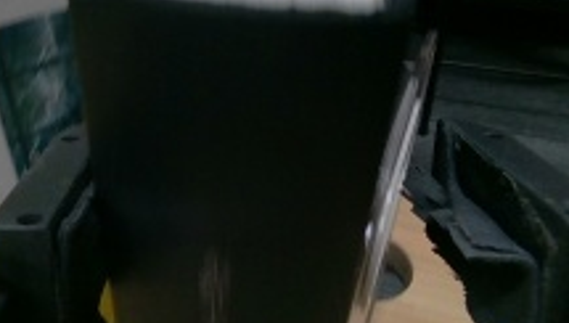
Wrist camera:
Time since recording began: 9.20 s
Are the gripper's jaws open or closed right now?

The gripper is open, with its jaws spread apart.

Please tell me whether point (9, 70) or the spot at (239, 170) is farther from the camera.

Point (9, 70)

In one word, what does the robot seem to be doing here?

Grasping

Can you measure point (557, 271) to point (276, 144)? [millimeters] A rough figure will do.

Approximately 38 mm

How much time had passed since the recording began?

9.20 s

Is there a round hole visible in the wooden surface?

Yes, there is a dark round hole in the wooden surface.

